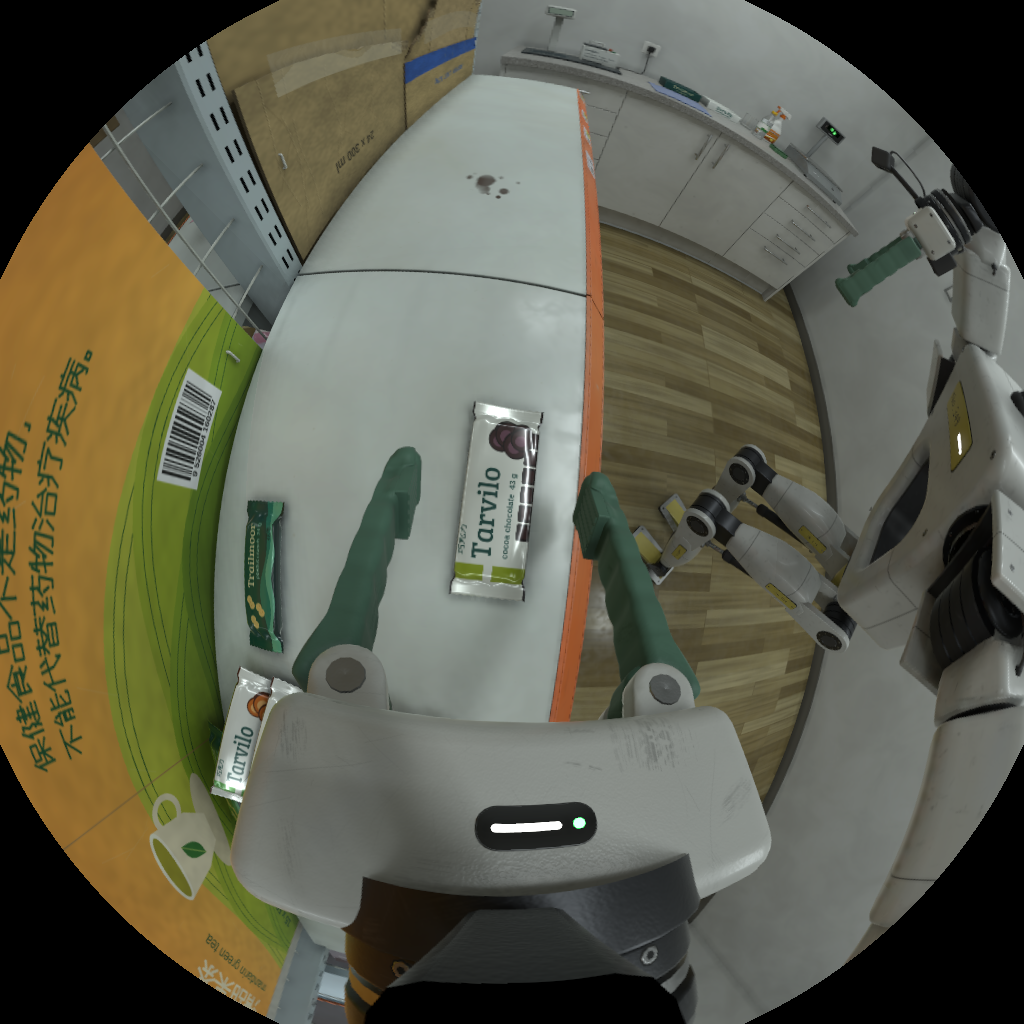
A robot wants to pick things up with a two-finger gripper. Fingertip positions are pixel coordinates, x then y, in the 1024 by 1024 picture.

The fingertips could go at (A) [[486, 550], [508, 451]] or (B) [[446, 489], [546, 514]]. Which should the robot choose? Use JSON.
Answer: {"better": "B", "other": "too_narrow"}

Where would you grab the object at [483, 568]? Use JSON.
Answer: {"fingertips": [[446, 493], [547, 505]]}

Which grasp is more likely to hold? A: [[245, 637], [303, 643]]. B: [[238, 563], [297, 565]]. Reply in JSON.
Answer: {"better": "B", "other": "slips"}

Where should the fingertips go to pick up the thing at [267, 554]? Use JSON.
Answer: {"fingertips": [[241, 573], [294, 580]]}

